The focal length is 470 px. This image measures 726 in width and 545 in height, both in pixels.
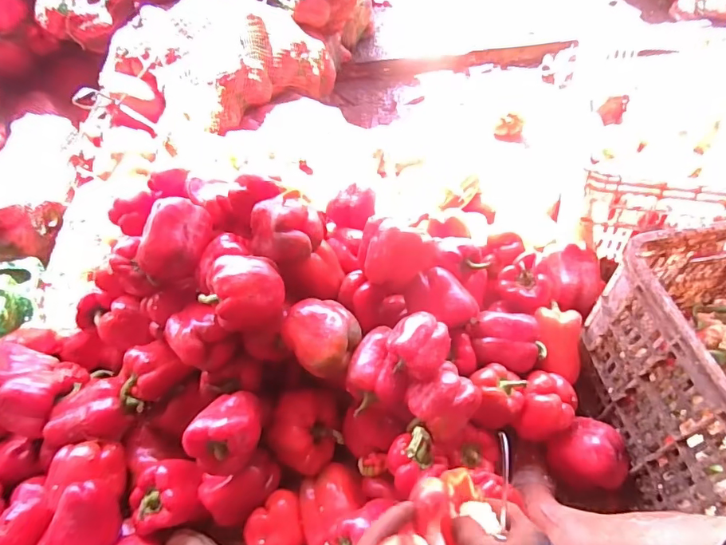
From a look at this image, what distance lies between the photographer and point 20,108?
3.625ft

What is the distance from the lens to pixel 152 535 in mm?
678

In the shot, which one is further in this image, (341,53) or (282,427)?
(341,53)

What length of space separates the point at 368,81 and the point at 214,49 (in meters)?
0.64

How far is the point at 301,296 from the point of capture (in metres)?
0.70

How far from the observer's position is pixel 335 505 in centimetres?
63.8

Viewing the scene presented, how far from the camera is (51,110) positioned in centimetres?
114.6

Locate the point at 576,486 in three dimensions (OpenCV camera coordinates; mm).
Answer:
(301, 299, 636)

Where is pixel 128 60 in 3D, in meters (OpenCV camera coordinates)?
(-0.479, -0.438, 0.993)

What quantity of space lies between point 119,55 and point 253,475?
2.852 feet

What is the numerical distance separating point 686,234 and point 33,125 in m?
1.26

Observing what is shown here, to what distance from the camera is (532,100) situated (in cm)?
135.9

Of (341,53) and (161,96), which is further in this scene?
(341,53)

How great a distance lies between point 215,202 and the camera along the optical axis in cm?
76.4

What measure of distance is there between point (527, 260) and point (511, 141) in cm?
61.5

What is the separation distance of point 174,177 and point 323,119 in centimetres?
48.2

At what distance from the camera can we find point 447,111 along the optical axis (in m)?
1.38

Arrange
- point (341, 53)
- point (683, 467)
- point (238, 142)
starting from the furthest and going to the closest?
point (341, 53) → point (238, 142) → point (683, 467)

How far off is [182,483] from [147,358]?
189 mm

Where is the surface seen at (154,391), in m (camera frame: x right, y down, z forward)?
(-0.312, 0.179, 0.733)

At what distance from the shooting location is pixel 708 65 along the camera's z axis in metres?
0.98

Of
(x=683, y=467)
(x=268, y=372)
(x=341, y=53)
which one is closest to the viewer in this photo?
(x=683, y=467)

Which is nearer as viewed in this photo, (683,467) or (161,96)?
(683,467)
